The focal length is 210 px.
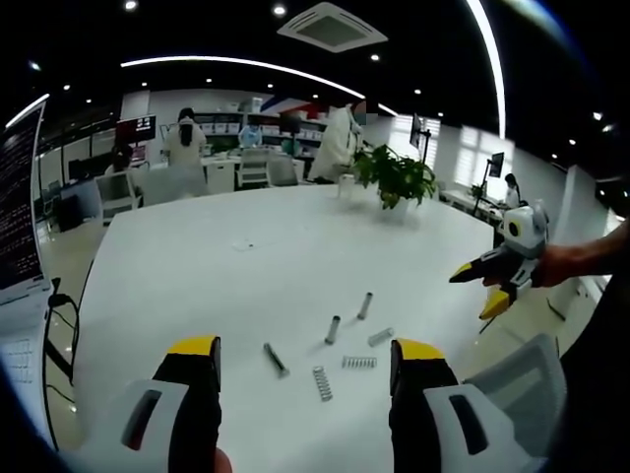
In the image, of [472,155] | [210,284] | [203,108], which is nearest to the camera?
[210,284]

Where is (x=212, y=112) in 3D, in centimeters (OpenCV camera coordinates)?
(-247.2, -337.1, 406.9)

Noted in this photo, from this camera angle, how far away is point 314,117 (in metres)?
5.475

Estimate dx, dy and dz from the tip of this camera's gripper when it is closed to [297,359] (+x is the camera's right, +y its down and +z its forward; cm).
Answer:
(-2.1, 11.0, 16.2)

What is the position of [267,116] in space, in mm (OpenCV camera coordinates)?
(-1147, -3489, 4777)

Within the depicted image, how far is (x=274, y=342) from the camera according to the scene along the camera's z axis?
30.0 cm

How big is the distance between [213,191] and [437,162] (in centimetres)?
525.5

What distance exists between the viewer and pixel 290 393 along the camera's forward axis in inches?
8.86

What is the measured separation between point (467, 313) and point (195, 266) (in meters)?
0.667

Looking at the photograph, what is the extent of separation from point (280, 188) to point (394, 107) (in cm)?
567.0

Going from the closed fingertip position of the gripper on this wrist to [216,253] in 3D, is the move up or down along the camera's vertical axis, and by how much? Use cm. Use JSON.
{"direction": "up", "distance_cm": 3.8}

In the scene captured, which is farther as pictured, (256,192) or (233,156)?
(233,156)

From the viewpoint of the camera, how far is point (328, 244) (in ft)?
2.038

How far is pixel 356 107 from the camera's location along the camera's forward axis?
134.9cm

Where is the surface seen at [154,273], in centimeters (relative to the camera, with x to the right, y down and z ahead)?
(-36.8, 6.5, 39.0)

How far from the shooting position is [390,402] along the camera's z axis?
0.213 m

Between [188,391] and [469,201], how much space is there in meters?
3.735

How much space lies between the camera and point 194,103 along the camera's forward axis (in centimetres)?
379.8

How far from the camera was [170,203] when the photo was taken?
0.832 meters

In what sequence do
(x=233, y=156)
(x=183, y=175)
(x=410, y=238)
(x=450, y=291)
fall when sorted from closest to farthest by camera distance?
(x=450, y=291)
(x=410, y=238)
(x=183, y=175)
(x=233, y=156)

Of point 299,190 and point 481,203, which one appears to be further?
point 481,203

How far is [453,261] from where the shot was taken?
61.3 centimetres

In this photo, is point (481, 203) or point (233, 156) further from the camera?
point (233, 156)

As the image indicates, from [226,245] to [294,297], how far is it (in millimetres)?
268

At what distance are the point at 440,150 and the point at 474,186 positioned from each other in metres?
2.000

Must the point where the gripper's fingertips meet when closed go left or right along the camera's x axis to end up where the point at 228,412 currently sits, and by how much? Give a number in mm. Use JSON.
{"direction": "left", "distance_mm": 104}

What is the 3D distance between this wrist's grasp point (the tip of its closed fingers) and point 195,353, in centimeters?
6.9
